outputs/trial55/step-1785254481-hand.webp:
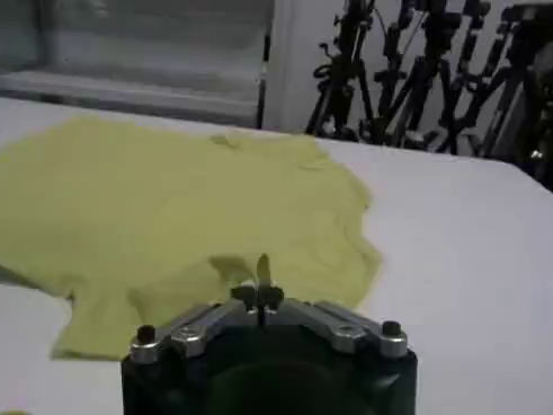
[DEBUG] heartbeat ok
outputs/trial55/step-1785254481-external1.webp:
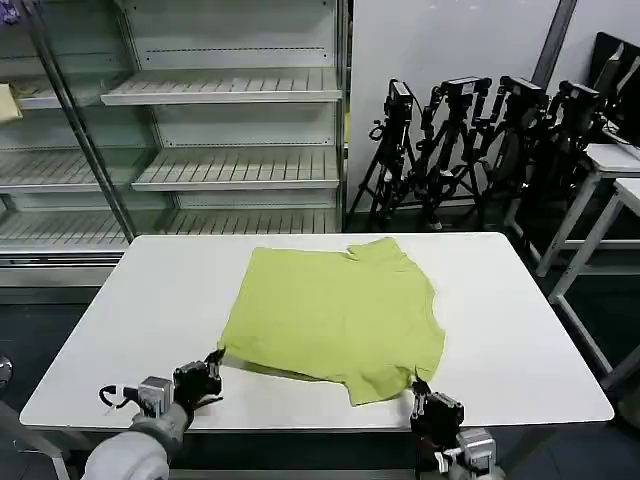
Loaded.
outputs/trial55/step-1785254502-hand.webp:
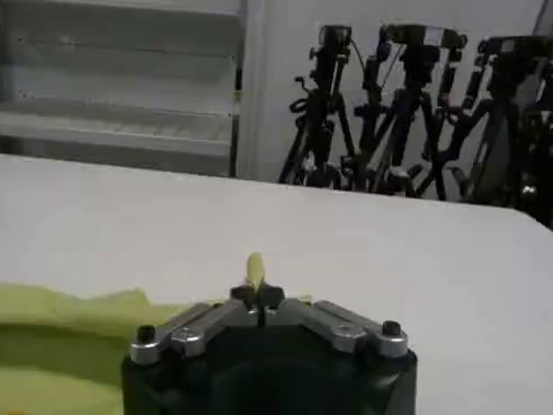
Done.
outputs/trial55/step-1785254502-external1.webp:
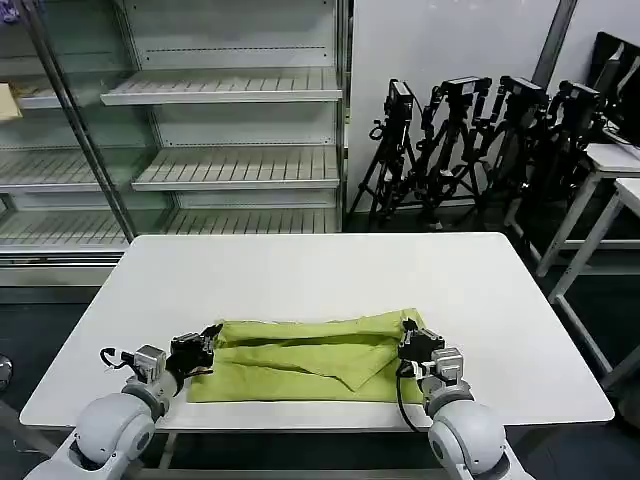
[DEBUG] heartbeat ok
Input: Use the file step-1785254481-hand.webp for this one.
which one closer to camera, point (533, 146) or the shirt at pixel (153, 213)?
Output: the shirt at pixel (153, 213)
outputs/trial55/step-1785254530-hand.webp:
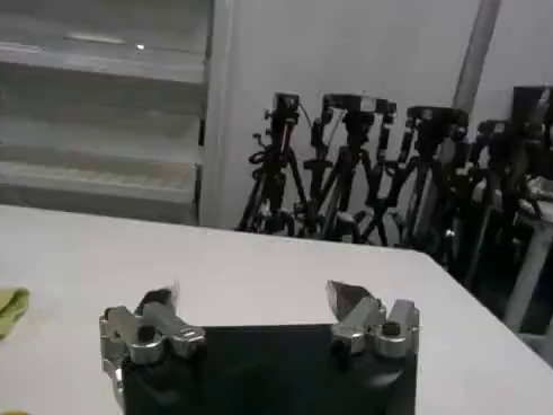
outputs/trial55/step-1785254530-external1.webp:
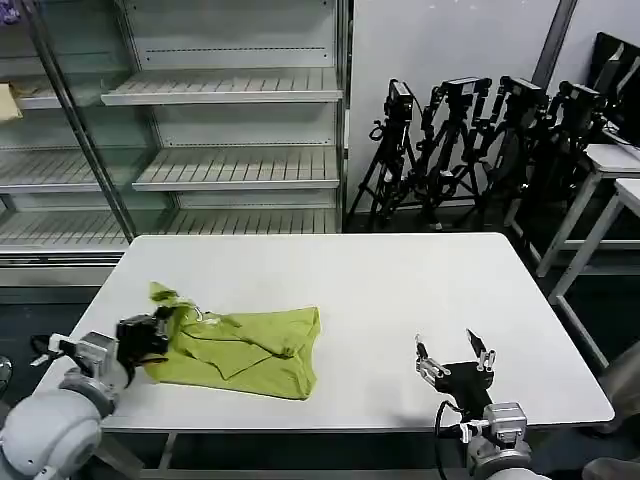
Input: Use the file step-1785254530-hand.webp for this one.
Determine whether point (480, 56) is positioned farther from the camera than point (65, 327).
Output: yes
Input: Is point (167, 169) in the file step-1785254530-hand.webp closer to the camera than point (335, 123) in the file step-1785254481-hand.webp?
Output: no
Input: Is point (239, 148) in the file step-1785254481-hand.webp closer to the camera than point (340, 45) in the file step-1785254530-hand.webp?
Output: yes
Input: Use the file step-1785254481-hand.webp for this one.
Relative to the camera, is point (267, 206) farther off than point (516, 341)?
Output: yes
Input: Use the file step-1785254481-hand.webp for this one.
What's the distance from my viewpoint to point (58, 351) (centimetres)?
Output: 22.7 cm
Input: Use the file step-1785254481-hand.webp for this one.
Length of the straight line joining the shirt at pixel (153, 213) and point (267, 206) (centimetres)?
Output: 13.0 cm
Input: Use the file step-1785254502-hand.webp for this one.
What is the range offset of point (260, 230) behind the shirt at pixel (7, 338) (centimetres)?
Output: 20.2 cm
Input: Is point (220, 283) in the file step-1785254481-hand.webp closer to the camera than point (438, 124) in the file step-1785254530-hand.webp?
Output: yes
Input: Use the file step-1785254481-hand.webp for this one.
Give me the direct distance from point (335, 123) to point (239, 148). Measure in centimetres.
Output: 64.7 cm
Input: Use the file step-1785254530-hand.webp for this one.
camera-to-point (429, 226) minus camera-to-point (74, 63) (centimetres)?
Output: 29.7 cm
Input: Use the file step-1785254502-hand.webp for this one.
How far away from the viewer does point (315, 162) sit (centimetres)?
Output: 109.1 cm
